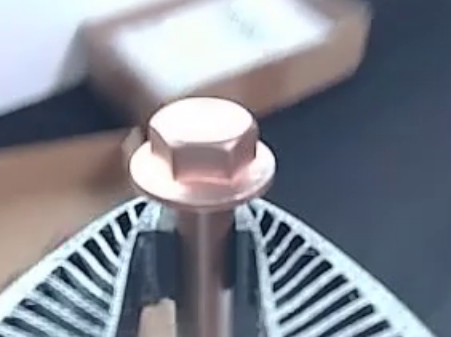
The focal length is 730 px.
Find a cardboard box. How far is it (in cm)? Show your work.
Pixel: (253, 39)
Edge pixels: (100, 92), (367, 8)
Apparent size = √((367 − 100)² + (92 − 8)²) = 280 px
Actual size ≈ 23.5 cm
Depth = focal length × actual size ÷ apparent size = 730 × 23.5 ÷ 280 = 61.3 cm
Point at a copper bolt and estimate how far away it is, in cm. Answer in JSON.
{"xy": [202, 163], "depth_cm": 11.3}
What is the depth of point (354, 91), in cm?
62.0
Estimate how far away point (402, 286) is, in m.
0.45
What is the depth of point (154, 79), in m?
0.52
